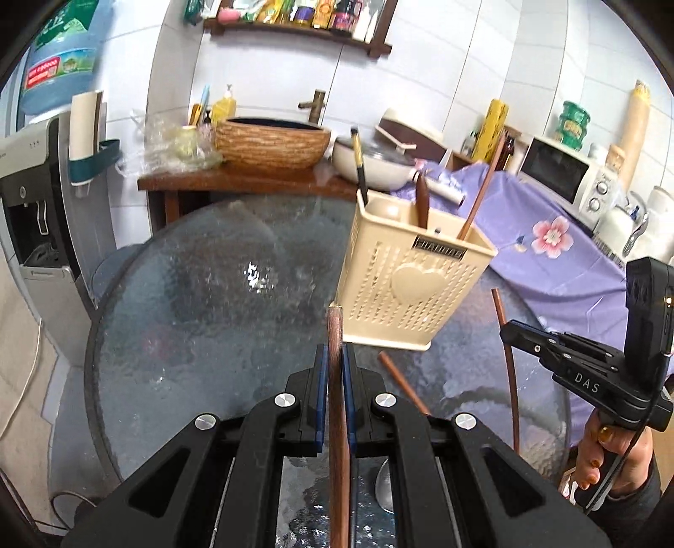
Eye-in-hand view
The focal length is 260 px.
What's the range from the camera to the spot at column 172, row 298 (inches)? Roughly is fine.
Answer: 11 in
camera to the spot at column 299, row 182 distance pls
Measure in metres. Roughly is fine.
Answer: 0.69 m
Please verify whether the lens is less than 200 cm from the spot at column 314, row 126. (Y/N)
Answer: Y
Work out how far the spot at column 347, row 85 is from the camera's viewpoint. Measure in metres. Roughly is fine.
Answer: 0.87 m
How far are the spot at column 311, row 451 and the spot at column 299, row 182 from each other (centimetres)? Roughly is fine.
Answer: 71 cm
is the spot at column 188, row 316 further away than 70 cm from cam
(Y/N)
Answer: N
